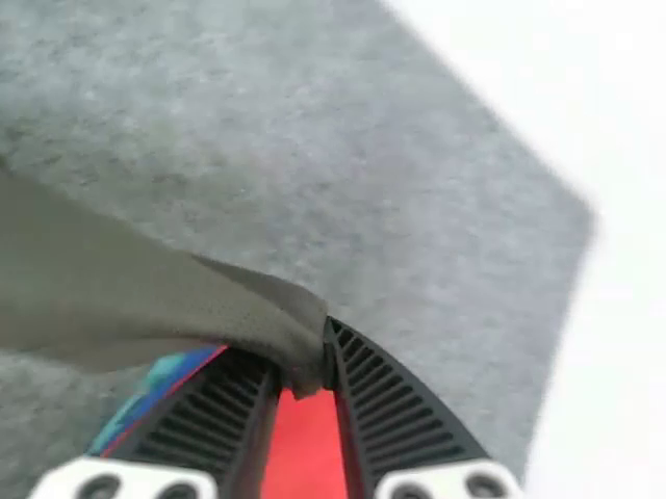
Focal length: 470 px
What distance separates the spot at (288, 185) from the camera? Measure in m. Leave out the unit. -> 0.314
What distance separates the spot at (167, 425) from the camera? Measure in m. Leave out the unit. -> 0.088
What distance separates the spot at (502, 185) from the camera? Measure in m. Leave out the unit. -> 0.430
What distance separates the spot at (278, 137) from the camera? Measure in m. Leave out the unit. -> 0.310
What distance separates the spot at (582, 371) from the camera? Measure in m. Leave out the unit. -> 0.490
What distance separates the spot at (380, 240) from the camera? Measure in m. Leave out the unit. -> 0.355
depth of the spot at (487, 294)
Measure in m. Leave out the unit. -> 0.420
